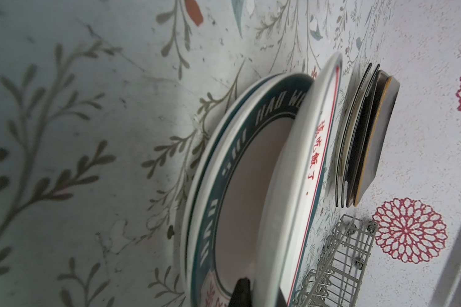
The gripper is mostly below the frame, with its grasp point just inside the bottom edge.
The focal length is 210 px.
Estimate how far from the lens the plate at (x=295, y=186) is. Report lengths in meters. Return JSON.
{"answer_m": 0.07}
In order to align with the plate at (x=295, y=186), should the arm translate left or right? Return JSON.
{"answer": "right"}
As seen by the hand camera, should the hand move up or down to line up on the plate at (x=295, y=186)? Return JSON.
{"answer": "up"}
